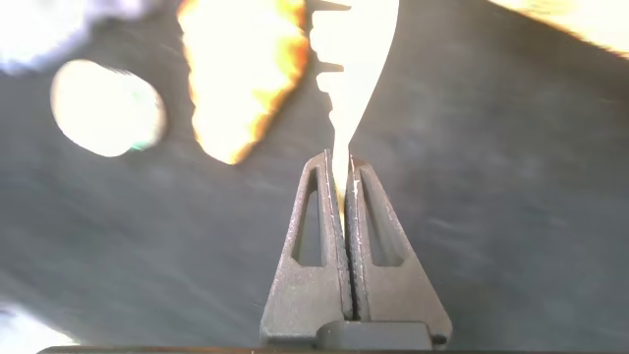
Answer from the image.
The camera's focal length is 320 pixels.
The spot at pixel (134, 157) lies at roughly 11.3 in from the camera.
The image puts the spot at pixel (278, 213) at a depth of 10.3 in.
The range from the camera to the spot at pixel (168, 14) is 9.9 in.
